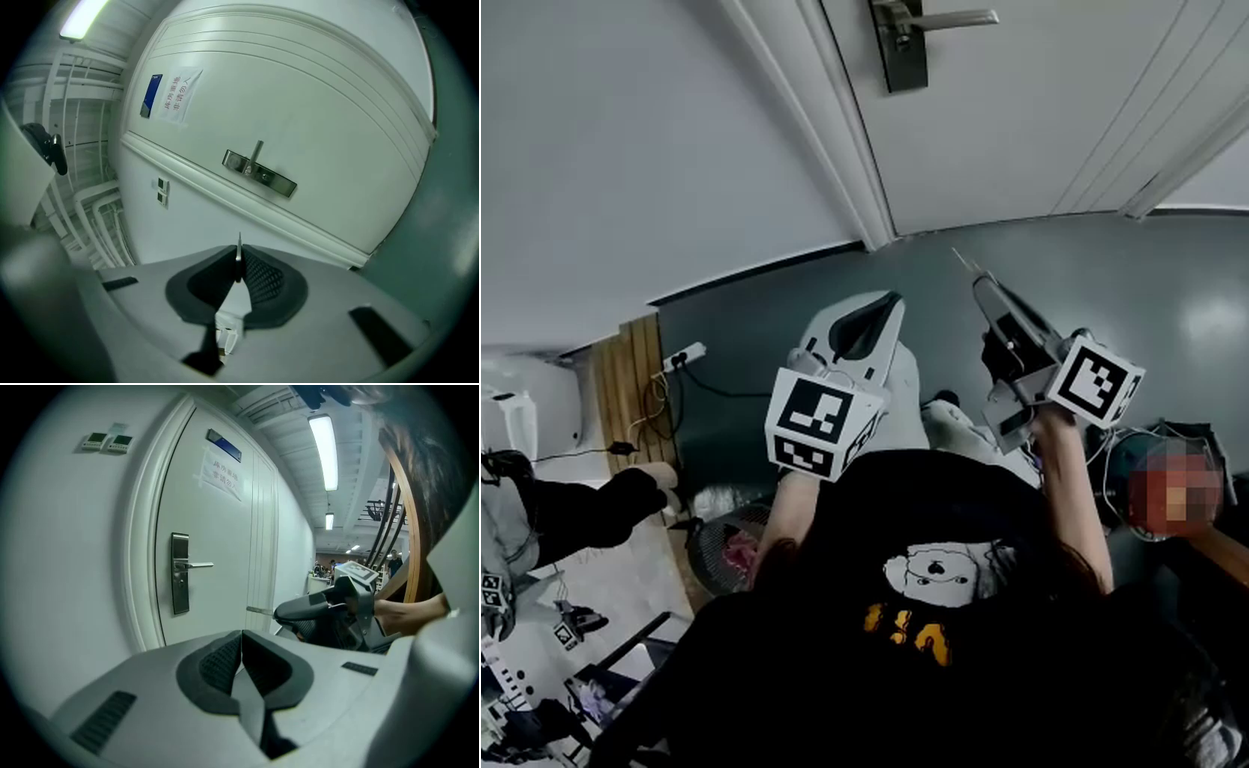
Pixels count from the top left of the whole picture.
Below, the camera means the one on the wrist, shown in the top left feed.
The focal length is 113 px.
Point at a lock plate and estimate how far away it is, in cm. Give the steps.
Location: (259, 173)
Endpoints: (224, 156), (293, 191)
Span in the image = sqrt((293 - 224)^2 + (191 - 156)^2) = 77 px
Physical span ≈ 32.6 cm
Distance = focal length * physical span / span in the image = 113 * 32.6 / 77 = 47.8 cm
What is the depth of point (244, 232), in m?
0.586
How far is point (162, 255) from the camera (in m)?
1.016
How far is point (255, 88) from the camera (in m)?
0.356
